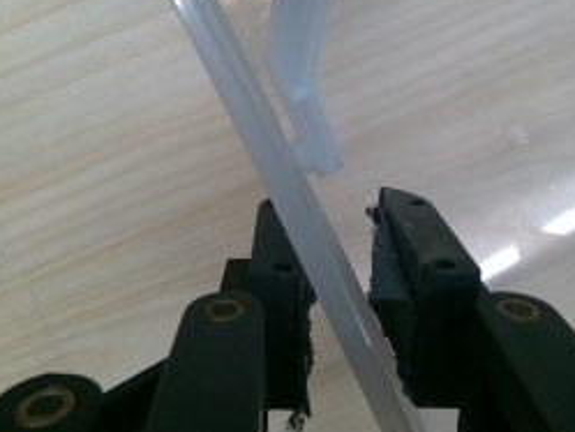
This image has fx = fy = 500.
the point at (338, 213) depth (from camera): 16.8cm
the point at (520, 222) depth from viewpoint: 16.7cm
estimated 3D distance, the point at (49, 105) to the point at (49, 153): 1.6cm
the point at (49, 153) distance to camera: 17.0cm
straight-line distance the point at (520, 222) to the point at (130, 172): 13.3cm
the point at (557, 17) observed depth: 16.5cm
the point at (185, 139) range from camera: 16.9cm
